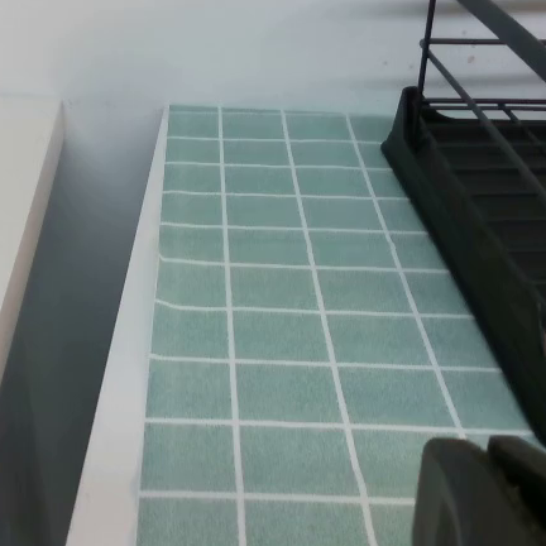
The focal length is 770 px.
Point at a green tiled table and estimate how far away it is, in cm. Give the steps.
Position in the image: (287, 329)
Edges: (152, 346), (500, 370)
Size in the image = sqrt((500 - 152)^2 + (370 - 346)^2) = 349 px
Actual size ≈ 17.6 cm
Distance = focal length * actual size / size in the image = 770 * 17.6 / 349 = 38.8 cm
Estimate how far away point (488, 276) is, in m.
0.412
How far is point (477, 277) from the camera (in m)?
0.422
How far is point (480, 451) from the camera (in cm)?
10.7
